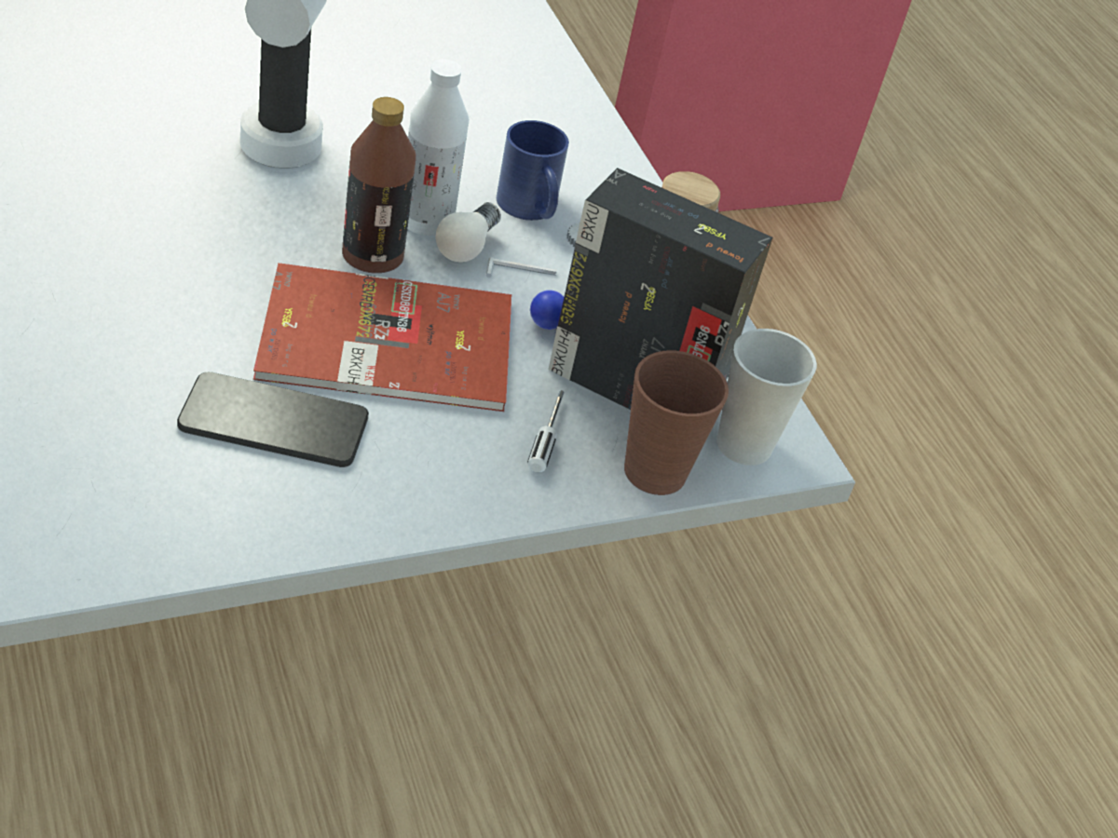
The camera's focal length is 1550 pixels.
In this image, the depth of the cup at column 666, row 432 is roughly 1.33m.
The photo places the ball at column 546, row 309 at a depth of 1.50m.
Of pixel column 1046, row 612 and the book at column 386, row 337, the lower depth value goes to the book at column 386, row 337.
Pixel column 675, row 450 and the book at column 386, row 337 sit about 0.31m from each other.
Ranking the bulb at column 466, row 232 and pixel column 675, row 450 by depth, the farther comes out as the bulb at column 466, row 232.
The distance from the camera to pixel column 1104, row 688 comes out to 2.29m.
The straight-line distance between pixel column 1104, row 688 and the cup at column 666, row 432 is 1.26m.
